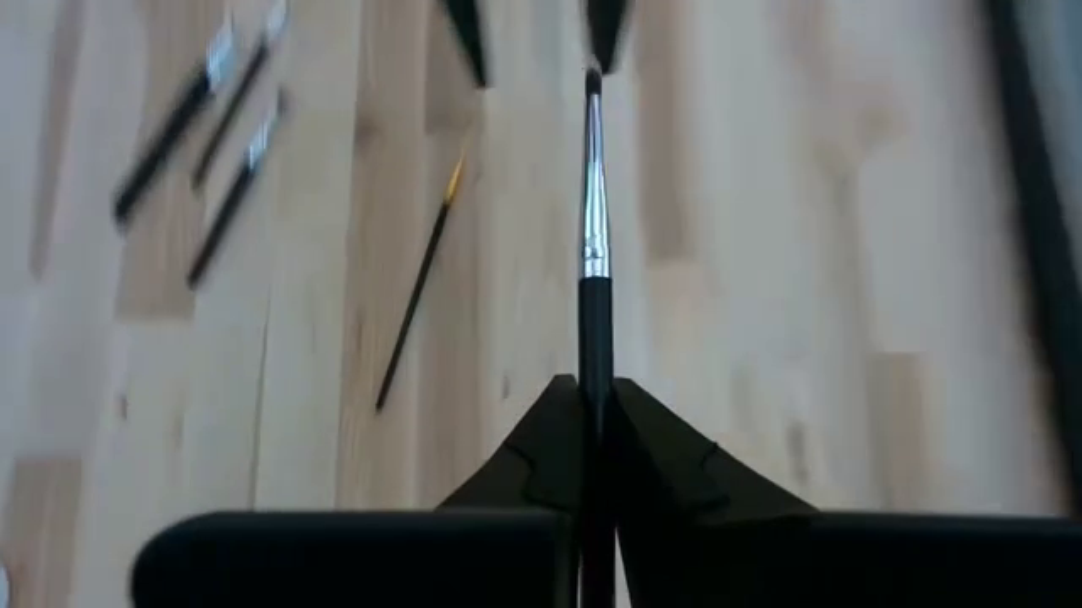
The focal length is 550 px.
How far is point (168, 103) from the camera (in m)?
0.342
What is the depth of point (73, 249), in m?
0.324
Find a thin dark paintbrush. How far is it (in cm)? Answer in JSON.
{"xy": [212, 73], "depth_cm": 34.5}
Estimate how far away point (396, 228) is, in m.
0.328
